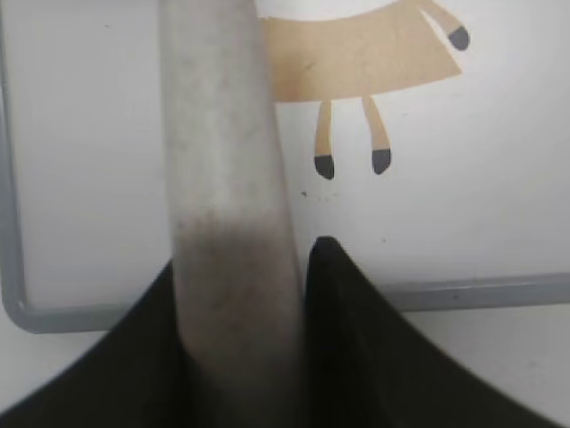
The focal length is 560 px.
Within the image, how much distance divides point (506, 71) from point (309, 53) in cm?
5.2

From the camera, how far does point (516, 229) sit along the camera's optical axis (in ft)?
0.495

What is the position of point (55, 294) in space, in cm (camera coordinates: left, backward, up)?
(7.1, -17.4, -2.5)

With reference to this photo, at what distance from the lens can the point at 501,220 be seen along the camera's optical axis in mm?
151

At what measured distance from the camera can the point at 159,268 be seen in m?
0.168

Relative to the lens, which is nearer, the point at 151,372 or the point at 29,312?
the point at 151,372

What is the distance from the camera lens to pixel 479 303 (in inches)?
6.08

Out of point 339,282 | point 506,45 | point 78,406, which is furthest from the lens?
point 506,45

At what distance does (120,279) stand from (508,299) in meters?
0.110

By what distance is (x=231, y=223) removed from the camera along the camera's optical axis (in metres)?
0.080

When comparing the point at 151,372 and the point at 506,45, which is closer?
the point at 151,372

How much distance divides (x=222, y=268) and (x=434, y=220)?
0.291 feet

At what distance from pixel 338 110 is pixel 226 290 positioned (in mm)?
88

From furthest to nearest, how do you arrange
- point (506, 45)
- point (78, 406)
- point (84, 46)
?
point (84, 46), point (506, 45), point (78, 406)

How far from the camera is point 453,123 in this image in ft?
0.495

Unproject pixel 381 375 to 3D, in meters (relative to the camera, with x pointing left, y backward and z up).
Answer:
(-0.012, -0.074, -0.020)

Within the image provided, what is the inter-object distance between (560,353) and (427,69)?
0.274ft

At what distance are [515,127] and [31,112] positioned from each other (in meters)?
0.141

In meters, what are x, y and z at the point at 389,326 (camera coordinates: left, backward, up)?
(-0.016, -0.086, -0.017)

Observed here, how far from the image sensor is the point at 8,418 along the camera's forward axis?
0.210 feet

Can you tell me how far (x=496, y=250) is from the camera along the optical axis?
0.499ft

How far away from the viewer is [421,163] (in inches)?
6.03

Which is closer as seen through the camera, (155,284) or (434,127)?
(155,284)
